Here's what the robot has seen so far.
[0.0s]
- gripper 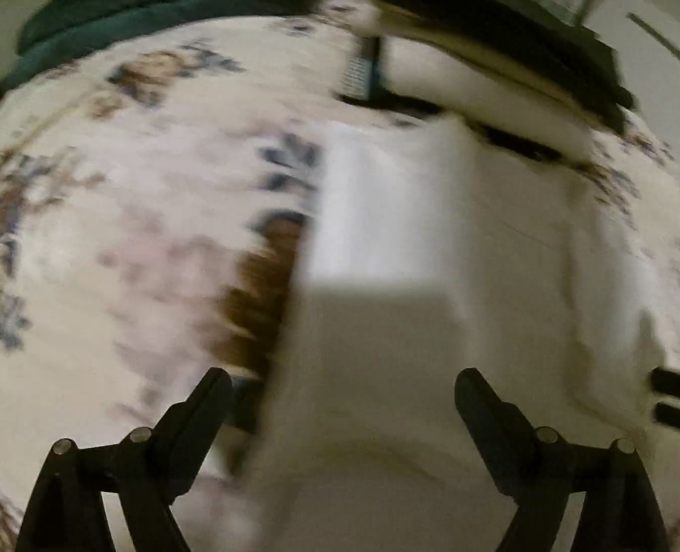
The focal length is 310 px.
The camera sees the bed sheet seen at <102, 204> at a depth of 220 mm.
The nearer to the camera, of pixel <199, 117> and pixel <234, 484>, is pixel <234, 484>.
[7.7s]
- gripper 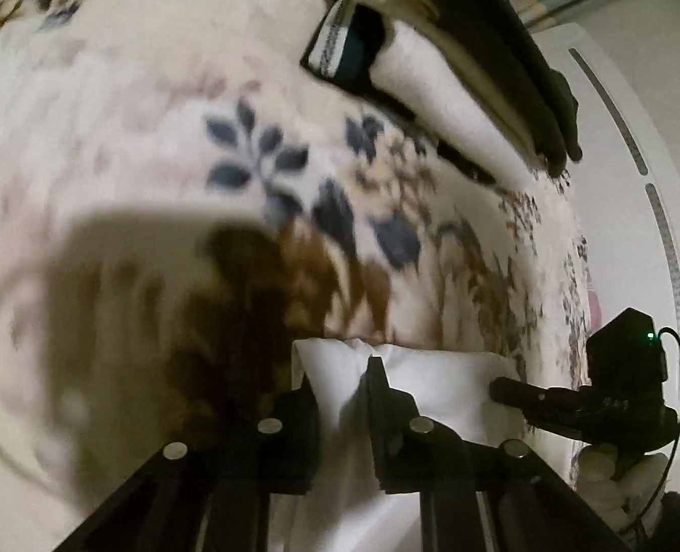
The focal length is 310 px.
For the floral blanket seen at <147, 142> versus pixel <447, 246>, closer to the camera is the floral blanket seen at <147, 142>.
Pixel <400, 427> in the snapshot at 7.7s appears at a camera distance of 82 mm.
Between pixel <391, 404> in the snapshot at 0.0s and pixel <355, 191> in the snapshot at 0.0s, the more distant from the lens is pixel <355, 191> in the snapshot at 0.0s.
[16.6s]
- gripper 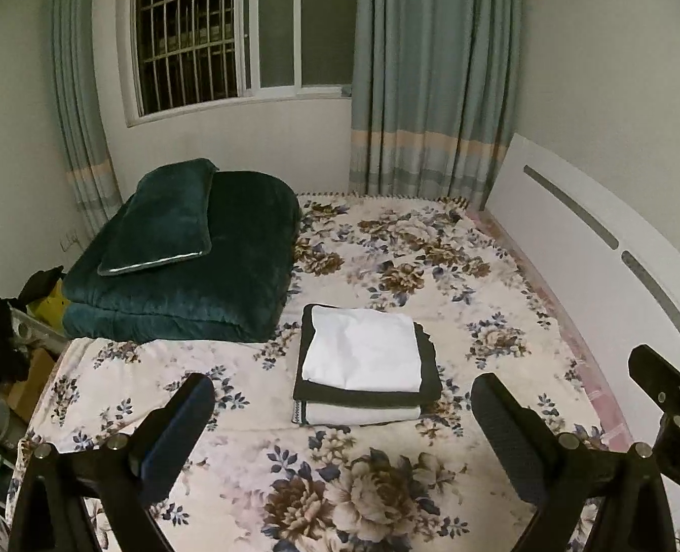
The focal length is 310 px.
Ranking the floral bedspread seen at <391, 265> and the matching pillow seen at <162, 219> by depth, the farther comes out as the floral bedspread.
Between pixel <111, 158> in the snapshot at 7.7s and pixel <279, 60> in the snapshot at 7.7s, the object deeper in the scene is pixel <279, 60> in the snapshot at 7.7s.
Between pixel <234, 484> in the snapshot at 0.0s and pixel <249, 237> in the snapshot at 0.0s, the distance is 175 mm.
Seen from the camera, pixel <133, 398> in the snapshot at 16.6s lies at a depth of 668 mm.
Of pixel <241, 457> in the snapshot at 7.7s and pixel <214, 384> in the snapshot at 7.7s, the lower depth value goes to pixel <241, 457> in the snapshot at 7.7s.
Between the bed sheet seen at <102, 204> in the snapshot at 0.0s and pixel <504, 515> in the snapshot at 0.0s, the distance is 435 mm.
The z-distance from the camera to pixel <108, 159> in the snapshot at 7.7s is 110 mm.
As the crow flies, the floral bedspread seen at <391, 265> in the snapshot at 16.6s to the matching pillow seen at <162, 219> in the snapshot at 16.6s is 856 mm.
